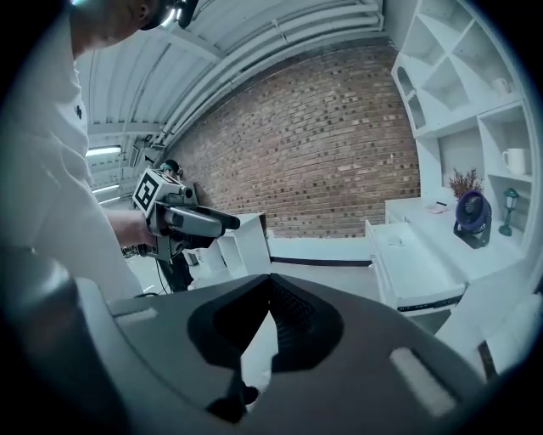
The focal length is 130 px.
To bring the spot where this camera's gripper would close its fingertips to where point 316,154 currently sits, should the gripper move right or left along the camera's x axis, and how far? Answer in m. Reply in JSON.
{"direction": "right", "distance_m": 0.456}

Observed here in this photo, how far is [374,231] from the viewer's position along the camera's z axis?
2.213 ft

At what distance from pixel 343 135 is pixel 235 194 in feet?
4.967

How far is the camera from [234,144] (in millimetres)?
1578

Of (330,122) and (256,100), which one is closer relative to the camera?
(330,122)

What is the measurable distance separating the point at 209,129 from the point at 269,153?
1.187m

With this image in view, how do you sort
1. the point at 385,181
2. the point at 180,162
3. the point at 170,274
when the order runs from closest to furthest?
the point at 385,181 < the point at 170,274 < the point at 180,162

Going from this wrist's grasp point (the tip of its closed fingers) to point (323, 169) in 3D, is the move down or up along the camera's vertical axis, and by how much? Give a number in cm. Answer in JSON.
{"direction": "up", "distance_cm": 49.1}

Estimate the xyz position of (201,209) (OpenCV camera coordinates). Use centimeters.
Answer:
(-13.5, -0.7, 22.6)

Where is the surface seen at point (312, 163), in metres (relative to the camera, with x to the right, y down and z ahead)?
(0.413, -0.507, 1.233)

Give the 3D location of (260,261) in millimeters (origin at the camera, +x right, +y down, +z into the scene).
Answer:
(-153, 603, 1541)

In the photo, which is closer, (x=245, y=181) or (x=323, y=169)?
(x=323, y=169)

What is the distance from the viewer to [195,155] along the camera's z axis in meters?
1.988

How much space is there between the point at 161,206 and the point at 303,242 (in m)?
1.507

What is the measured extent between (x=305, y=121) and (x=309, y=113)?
9.2cm

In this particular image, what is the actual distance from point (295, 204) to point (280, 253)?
2.354 feet

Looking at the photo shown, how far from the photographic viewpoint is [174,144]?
2.243m

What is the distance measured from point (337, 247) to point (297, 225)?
1.737 ft

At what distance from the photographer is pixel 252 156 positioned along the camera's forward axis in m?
1.515

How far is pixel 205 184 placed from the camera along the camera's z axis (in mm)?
2060

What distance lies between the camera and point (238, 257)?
4.912 feet

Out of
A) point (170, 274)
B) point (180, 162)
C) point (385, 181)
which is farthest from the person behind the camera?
point (180, 162)

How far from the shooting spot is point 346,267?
130.2 centimetres

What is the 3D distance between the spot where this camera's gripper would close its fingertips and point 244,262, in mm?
1331

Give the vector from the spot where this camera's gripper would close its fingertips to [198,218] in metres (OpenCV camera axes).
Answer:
(-0.107, -0.044, 0.074)

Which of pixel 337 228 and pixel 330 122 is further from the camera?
pixel 337 228

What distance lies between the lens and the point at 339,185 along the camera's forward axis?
1.175m
